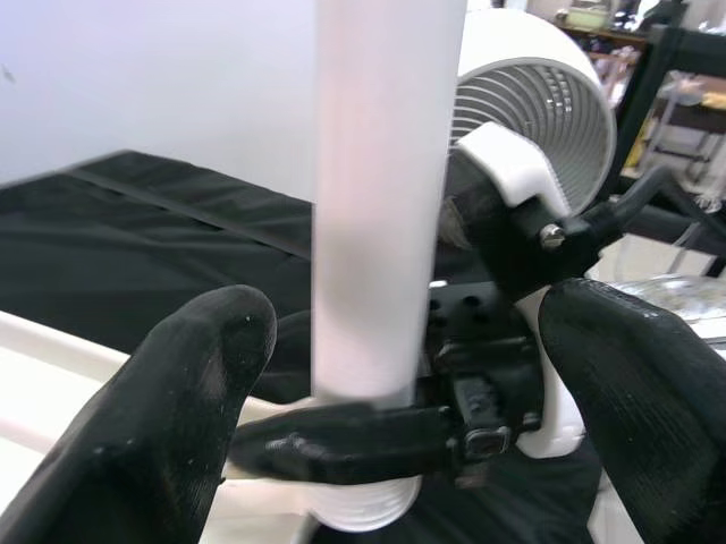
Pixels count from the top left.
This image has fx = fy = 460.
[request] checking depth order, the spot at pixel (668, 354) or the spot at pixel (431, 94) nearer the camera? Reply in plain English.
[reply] The spot at pixel (668, 354) is closest.
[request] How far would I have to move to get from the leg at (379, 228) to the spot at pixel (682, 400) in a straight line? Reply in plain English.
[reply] It's about 8.1 centimetres.
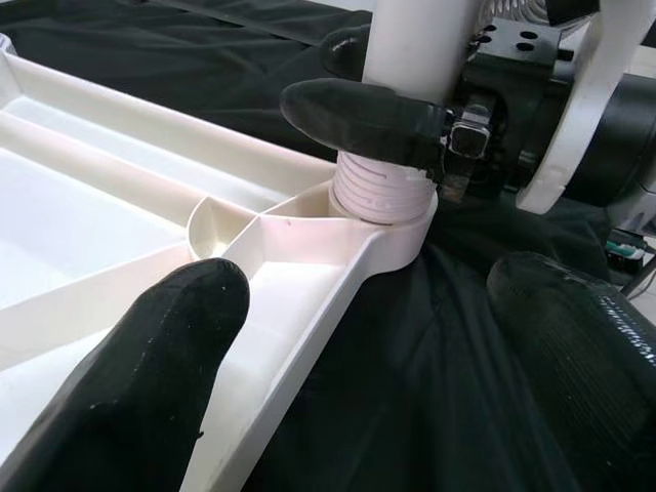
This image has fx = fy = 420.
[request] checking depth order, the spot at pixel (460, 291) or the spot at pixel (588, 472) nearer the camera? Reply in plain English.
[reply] The spot at pixel (588, 472) is closest.
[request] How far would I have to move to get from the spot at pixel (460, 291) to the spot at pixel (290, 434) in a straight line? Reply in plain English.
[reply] It's about 10.4 centimetres.
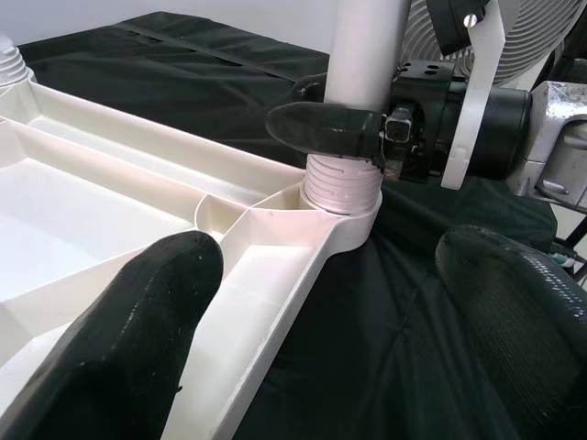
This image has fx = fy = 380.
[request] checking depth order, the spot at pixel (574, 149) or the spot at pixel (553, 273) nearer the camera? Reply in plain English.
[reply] The spot at pixel (553, 273) is closest.
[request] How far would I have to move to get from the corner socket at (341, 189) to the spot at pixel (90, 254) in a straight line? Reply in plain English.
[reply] It's about 15.9 centimetres.
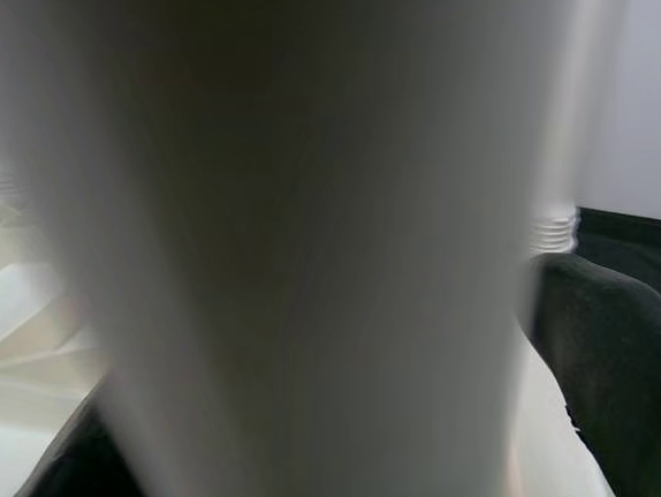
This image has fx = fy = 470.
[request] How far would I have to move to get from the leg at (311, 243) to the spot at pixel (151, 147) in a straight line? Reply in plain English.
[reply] It's about 2.7 centimetres.
